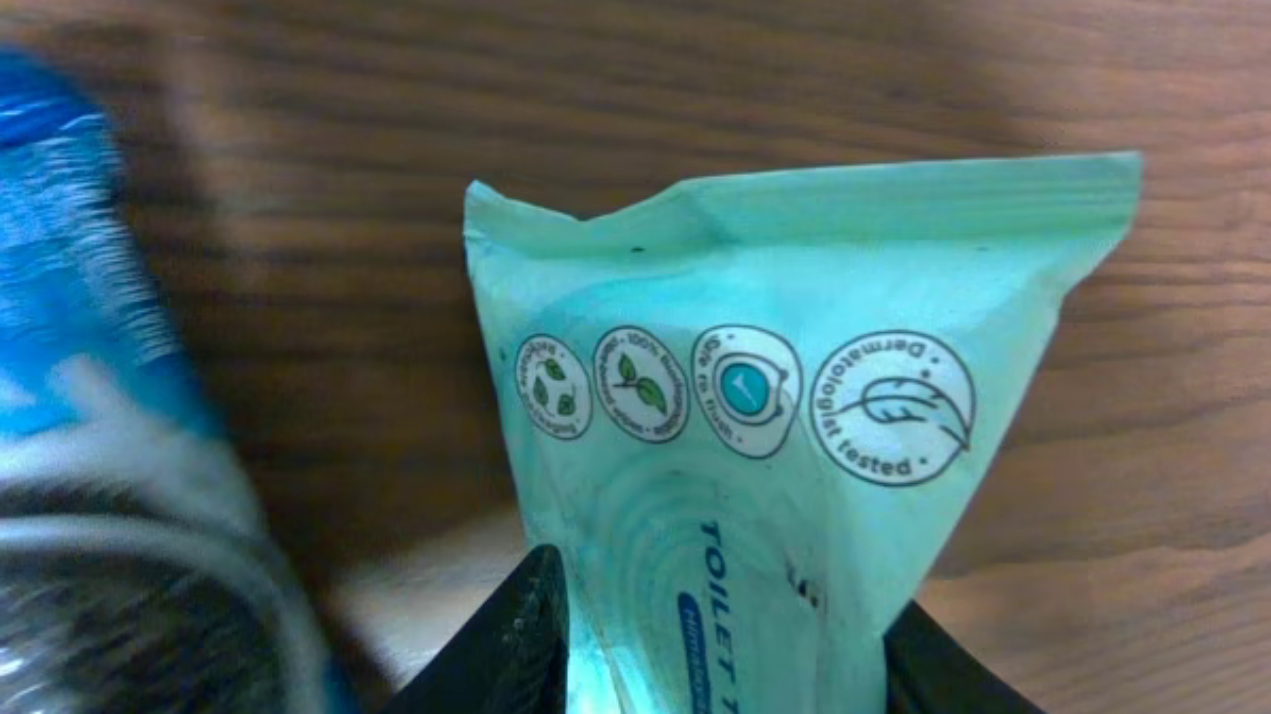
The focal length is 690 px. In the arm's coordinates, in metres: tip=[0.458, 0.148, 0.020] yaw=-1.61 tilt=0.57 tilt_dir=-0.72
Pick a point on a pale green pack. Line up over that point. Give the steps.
Pale green pack: at (757, 415)
Where the gripper would land: (672, 600)
Error right in the image ≈ 0.001 m
Error up in the image ≈ 0.028 m
Image right, in the arm's axes = (cos(yaw), sin(yaw)) = (cos(-1.61), sin(-1.61)) = (-0.039, -0.999)
Image up, in the arm's axes = (-sin(yaw), cos(yaw)) = (0.999, -0.039)
Move = error right * image right + error up * image up = 0.001 * (-0.039, -0.999) + 0.028 * (0.999, -0.039) = (0.028, -0.002) m
Goal = tip + move = (0.458, 0.148) + (0.028, -0.002) = (0.486, 0.146) m
Distance to move = sqrt(0.028^2 + (-0.002)^2) = 0.028 m
Lined up already (within 0.02 m)? 0.028 >= 0.02, so no
